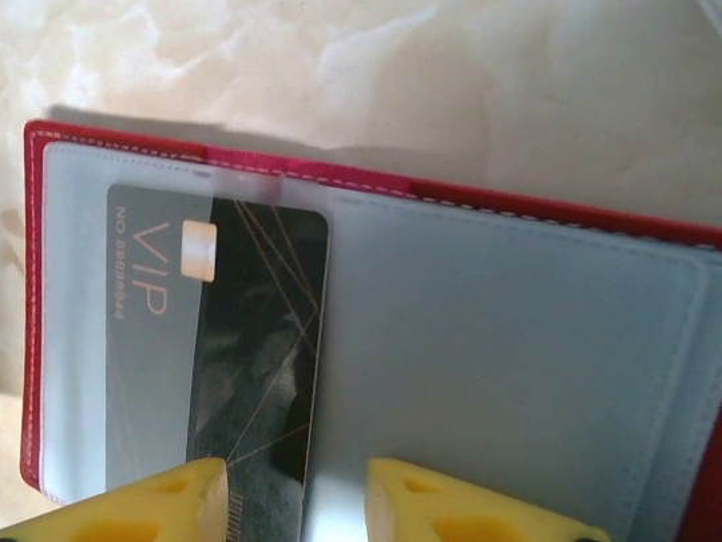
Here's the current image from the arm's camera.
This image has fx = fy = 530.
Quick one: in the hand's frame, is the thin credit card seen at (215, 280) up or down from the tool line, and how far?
Up 26mm

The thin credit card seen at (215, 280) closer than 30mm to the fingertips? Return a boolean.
False

